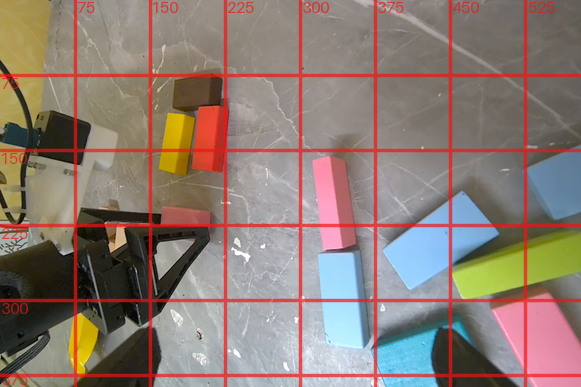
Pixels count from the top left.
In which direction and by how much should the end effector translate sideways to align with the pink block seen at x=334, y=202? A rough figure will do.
Right 3 cm.
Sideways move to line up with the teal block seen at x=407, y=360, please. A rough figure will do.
Right 7 cm.
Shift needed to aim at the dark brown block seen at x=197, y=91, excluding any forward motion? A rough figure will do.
Left 10 cm, up 3 cm.
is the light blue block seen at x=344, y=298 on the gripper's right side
Yes.
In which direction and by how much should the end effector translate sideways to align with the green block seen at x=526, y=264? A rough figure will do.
Right 12 cm.
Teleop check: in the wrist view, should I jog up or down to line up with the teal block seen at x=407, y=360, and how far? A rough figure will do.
Down 9 cm.
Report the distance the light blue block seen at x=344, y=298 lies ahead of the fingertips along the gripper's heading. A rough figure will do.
8 cm.
